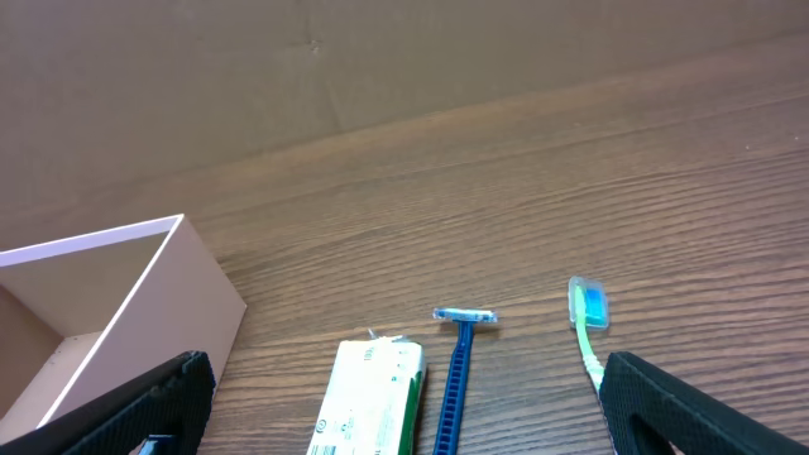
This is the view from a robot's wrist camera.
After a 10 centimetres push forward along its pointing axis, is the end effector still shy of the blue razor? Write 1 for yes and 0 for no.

1

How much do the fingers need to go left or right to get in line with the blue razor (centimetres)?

Right: 4.6 centimetres.

